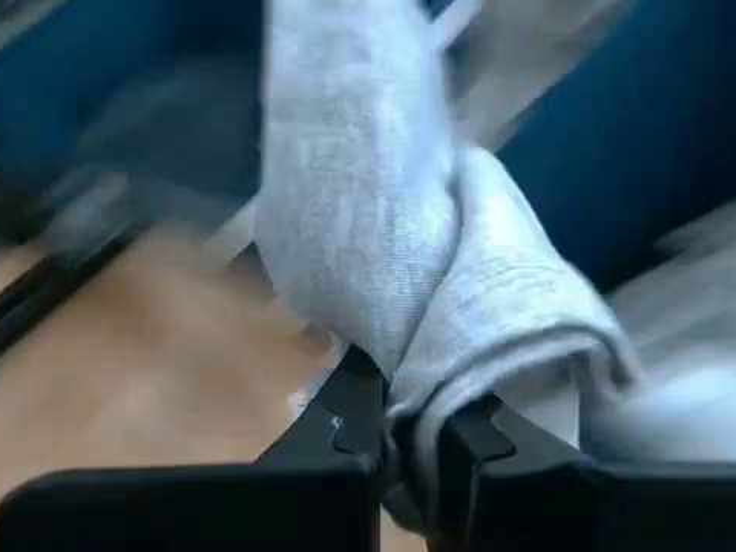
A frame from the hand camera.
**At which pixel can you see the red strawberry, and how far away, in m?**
Can't see any red strawberry

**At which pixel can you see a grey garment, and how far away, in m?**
<377, 244>, 0.100m

